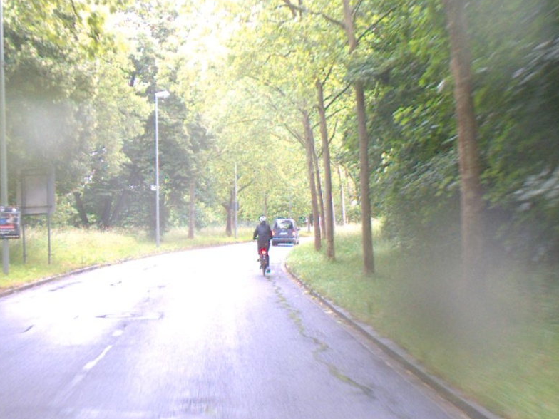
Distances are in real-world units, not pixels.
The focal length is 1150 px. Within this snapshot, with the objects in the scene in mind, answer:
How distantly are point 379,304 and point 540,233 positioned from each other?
9.52ft

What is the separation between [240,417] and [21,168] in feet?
96.3

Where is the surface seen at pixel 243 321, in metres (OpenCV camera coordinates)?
(-0.59, 1.74, 18.81)

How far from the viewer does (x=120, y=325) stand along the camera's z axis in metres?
18.0

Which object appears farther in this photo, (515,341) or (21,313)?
(21,313)

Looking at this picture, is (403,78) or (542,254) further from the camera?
(403,78)

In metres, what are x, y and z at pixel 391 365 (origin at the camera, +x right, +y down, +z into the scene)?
(1.26, 1.68, 13.12)

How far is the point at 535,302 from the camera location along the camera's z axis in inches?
628

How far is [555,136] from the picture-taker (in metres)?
21.5

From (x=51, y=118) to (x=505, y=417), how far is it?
2999 centimetres

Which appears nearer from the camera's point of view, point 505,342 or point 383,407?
point 383,407

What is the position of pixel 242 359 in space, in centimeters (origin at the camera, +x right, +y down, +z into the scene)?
(-43, 166, 1332)

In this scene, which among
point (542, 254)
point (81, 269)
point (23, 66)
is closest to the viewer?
point (542, 254)

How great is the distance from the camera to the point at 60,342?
15736mm

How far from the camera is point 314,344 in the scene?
15293 mm

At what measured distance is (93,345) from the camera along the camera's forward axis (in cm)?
1509

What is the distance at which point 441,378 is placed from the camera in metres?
11.1

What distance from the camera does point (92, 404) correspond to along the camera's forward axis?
10.1 metres

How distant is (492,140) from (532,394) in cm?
1154

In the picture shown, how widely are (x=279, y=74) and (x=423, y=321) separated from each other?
30225mm

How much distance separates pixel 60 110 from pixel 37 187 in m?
2.63

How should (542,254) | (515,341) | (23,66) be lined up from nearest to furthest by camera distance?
1. (515,341)
2. (542,254)
3. (23,66)

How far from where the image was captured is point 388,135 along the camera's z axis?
28.8 metres
